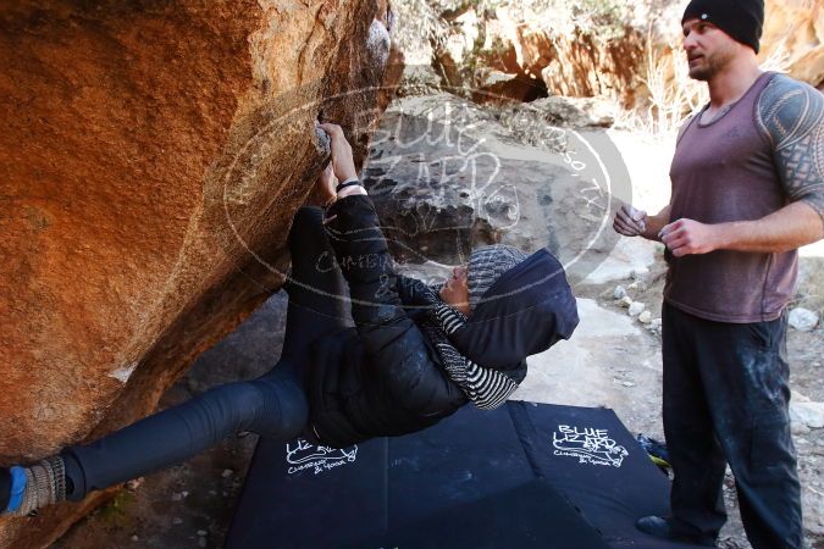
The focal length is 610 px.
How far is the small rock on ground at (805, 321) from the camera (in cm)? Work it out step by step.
Edges: (787, 319), (819, 319)
Actual span ≈ 20.1 cm
Apparent span = 819 - 787 = 32 px
Depth = focal length × actual span / apparent span = 610 × 20.1 / 32 = 383.2 cm
